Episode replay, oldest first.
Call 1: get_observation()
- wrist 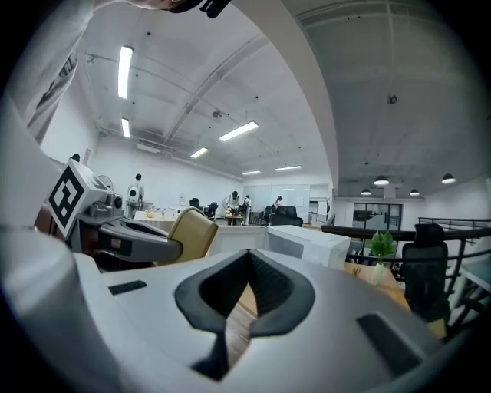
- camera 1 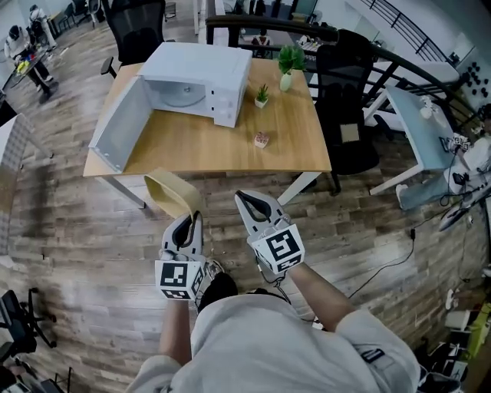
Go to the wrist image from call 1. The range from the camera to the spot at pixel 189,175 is 5.18 m.
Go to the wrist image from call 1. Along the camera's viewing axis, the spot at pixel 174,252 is 0.12 m out.
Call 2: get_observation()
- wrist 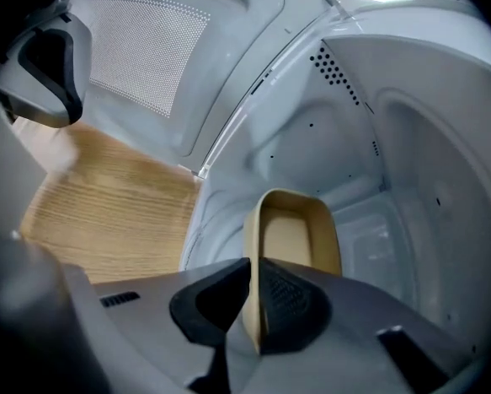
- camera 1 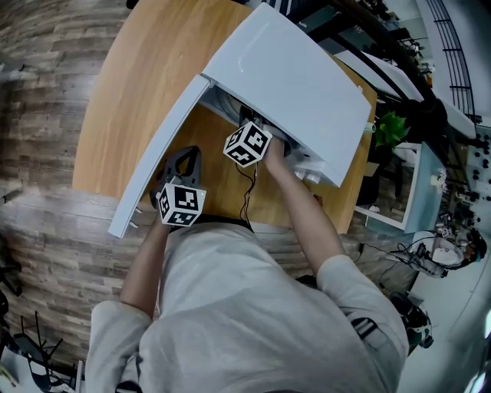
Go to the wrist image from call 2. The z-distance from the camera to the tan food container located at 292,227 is 0.15 m.
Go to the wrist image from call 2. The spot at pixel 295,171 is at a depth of 0.18 m.
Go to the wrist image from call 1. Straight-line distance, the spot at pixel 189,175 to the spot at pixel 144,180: 1.99 m.
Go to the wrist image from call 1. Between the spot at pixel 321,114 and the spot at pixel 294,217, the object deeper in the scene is the spot at pixel 294,217.
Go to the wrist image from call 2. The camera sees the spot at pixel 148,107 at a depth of 0.11 m.
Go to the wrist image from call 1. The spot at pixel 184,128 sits 3.49 m from the camera.
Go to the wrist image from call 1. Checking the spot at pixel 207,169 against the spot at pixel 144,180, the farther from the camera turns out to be the spot at pixel 207,169.
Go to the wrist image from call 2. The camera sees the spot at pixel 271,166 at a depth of 0.17 m.
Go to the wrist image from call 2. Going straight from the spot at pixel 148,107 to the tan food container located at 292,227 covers 0.23 m.
